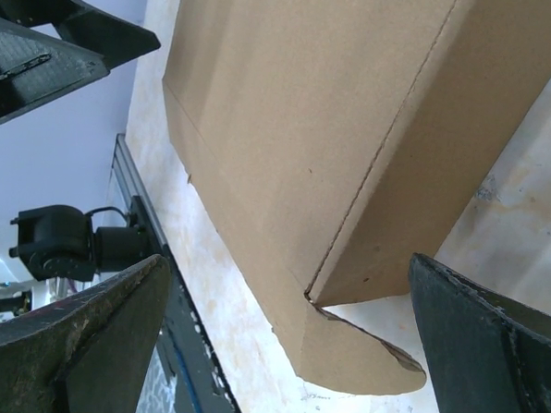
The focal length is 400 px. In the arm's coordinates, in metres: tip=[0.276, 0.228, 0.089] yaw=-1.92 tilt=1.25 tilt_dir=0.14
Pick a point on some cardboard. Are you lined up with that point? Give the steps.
Cardboard: at (352, 90)
Going straight down, the gripper lands at: (317, 262)
Offset right in the image ≈ 0.024 m
Offset up in the image ≈ 0.063 m
Image right, in the arm's axes = (cos(yaw), sin(yaw)) = (cos(-1.92), sin(-1.92)) = (-0.342, -0.940)
Image up, in the arm's axes = (-sin(yaw), cos(yaw)) = (0.940, -0.342)
Move = offset right × image right + offset up × image up = 0.024 × (-0.342, -0.940) + 0.063 × (0.940, -0.342) = (0.051, -0.044) m
Target = tip + move = (0.276, 0.228) + (0.051, -0.044) = (0.327, 0.184) m
Distance to move = √(0.051² + (-0.044)²) = 0.067 m
Lined up (within 0.02 m)? 0.067 ≥ 0.02, so no
